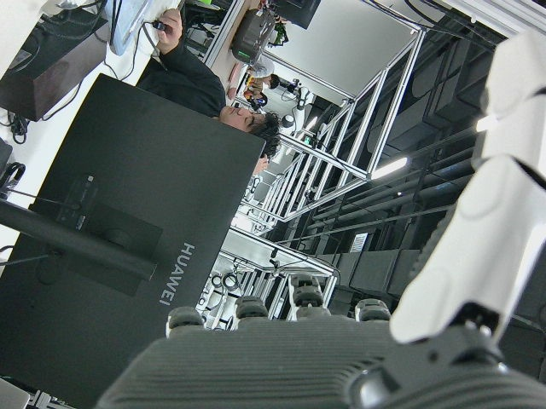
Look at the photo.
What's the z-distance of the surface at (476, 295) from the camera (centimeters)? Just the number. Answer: 8.2
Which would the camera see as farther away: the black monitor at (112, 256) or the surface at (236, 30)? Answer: surface at (236, 30)
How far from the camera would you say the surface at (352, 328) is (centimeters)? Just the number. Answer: 10.5
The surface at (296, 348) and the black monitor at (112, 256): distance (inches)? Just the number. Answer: 21.0
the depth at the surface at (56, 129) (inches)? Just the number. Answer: 33.1
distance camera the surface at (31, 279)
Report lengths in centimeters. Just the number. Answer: 65.3
